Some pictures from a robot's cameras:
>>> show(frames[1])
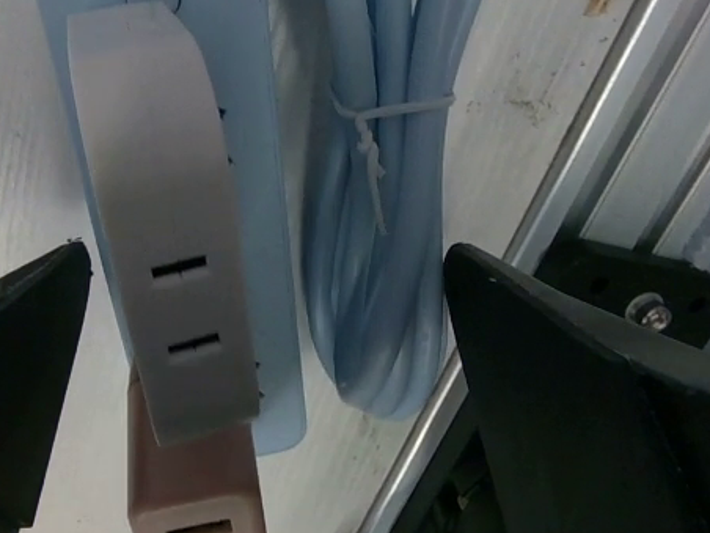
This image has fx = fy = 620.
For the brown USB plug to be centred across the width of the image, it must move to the right.
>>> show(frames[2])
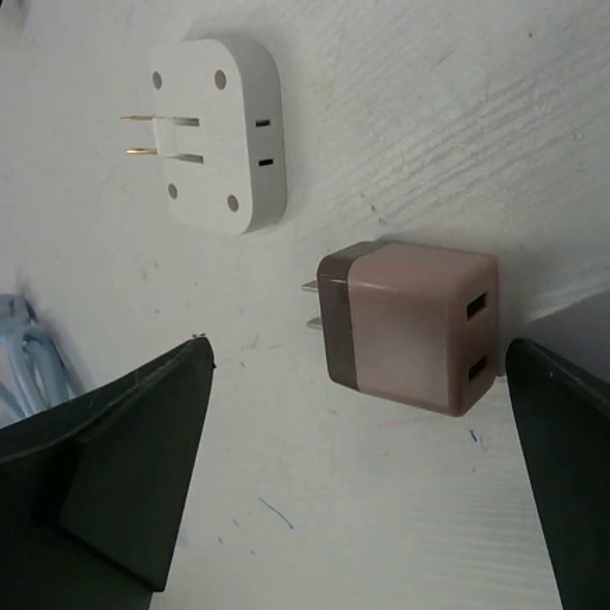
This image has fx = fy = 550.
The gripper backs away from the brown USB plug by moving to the left.
